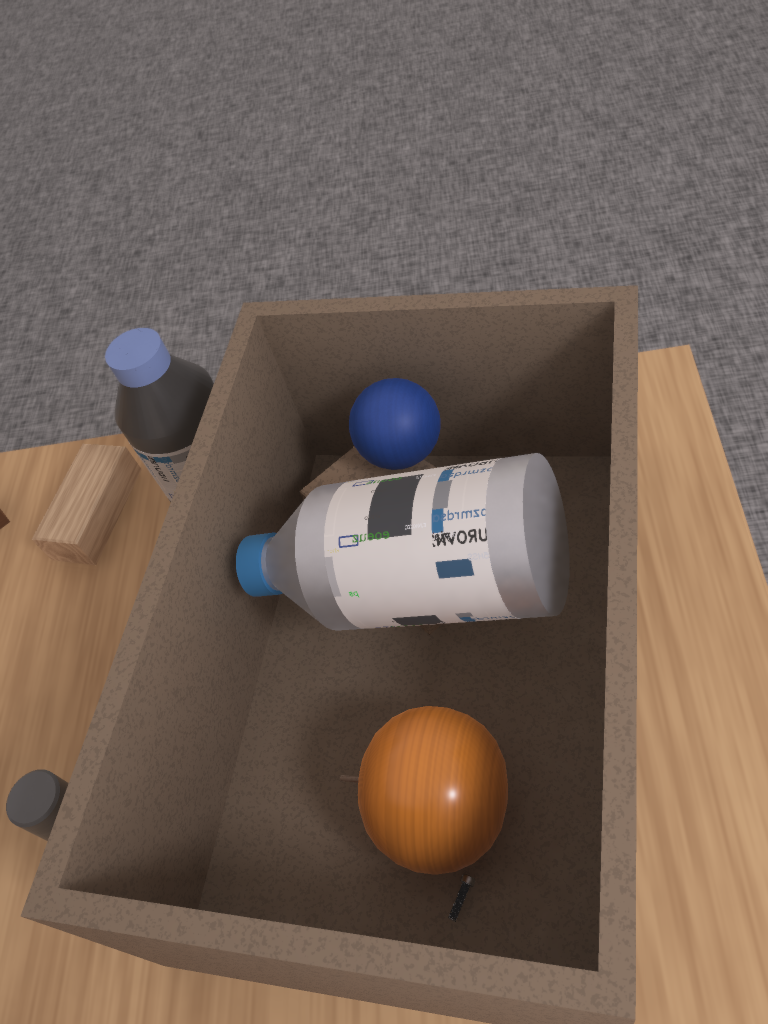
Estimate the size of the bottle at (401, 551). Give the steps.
Physical size ≈ 15.3 cm
Edges: (237, 572), (566, 531)
Apparent size = √((566 - 237)² + (572 - 531)²) = 332 px
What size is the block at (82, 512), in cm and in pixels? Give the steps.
Physical size ≈ 7.9 cm
Edges: (59, 560), (116, 446)
Apparent size = √((116 - 59)² + (560 - 446)²) = 127 px
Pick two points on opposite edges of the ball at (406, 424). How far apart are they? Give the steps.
Physical size ≈ 4.6 cm
Edges: (349, 424), (440, 424)
Apparent size = 440 - 349 = 91 px
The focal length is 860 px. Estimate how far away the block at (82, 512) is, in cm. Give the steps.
Distance from the camera = focal length · physical size / apparent size = 860 · 7.9 / 127 = 53.5 cm
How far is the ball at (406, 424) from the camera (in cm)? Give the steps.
Distance from the camera = focal length · physical size / apparent size = 860 · 4.6 / 91 = 43.5 cm
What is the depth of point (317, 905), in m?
0.385
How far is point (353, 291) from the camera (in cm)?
173.8
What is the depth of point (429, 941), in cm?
36.7
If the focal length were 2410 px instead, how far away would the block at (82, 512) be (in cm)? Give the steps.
Distance from the camera = focal length · physical size / apparent size = 2410 · 7.9 / 127 = 149.9 cm
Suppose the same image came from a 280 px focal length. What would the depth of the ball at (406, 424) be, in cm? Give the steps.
Distance from the camera = focal length · physical size / apparent size = 280 · 4.6 / 91 = 14.2 cm
